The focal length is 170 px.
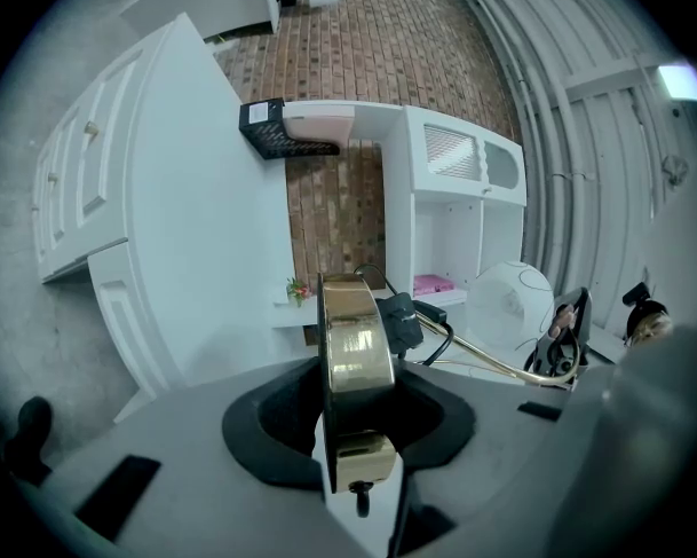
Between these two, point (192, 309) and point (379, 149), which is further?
point (379, 149)

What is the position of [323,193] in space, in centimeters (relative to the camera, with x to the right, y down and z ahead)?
(-11.6, -39.7, 74.0)

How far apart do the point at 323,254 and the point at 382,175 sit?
1.592 feet

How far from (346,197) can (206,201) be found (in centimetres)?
60.9

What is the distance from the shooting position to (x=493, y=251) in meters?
0.797

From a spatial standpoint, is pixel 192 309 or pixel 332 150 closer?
pixel 192 309

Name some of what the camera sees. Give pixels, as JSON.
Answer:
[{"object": "globe shade", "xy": [509, 305]}]

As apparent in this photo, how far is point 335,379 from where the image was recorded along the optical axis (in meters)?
0.076

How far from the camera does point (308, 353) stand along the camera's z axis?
0.820m

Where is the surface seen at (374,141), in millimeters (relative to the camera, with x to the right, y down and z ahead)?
(128, -665, 694)

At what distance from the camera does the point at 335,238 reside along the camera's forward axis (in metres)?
0.812

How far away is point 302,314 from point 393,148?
717 millimetres

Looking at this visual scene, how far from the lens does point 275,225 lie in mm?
665

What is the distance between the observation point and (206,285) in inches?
10.67

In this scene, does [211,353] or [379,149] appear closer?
[211,353]

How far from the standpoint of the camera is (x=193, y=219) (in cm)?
23.4

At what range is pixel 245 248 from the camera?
44.3cm

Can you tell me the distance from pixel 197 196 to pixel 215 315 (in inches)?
9.07
